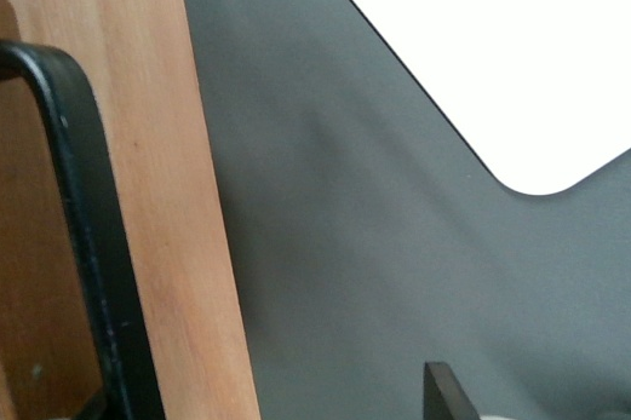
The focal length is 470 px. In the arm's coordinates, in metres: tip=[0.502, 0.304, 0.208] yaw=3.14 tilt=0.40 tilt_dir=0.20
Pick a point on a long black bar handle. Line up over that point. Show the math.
Long black bar handle: pixel (58, 84)
Where the gripper would land: (411, 221)
Error right in the picture ≈ -0.032 m
Error up in the picture ≈ 0.092 m
Picture right, in the arm's axes = (cos(yaw), sin(yaw)) = (cos(3.14), sin(3.14)) = (-1.000, 0.002)
Picture up, in the arm's axes = (-sin(yaw), cos(yaw)) = (-0.002, -1.000)
Move = error right × picture right + error up × picture up = -0.032 × (-1.000, 0.002) + 0.092 × (-0.002, -1.000) = (0.032, -0.092) m
Target = tip + move = (0.502, 0.304) + (0.032, -0.092) = (0.534, 0.212) m
Distance to move = √(0.032² + (-0.092)²) = 0.097 m
Lined up to begin with (within 0.02 m)? 0.097 ≥ 0.02, so no
